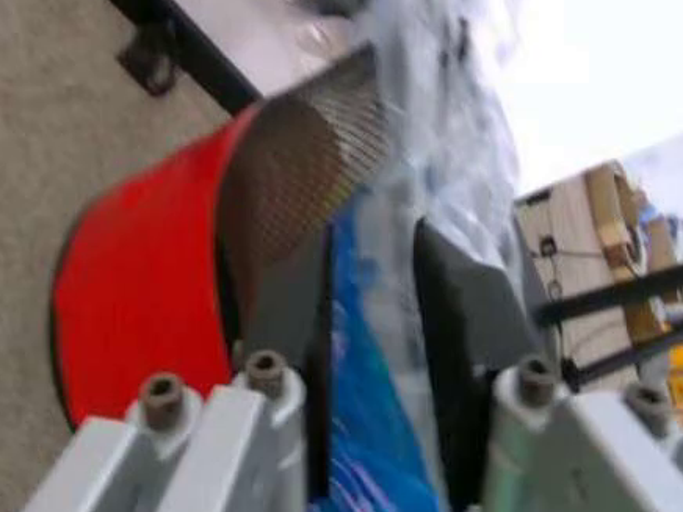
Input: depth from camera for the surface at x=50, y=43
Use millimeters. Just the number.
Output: 474
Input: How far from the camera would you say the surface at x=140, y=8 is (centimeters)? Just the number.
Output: 54.3
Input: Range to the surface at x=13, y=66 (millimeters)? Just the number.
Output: 441
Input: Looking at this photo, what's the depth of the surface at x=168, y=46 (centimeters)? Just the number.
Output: 56.6
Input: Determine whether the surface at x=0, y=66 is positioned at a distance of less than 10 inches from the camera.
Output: no
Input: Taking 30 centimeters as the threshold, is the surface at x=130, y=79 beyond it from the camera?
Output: yes
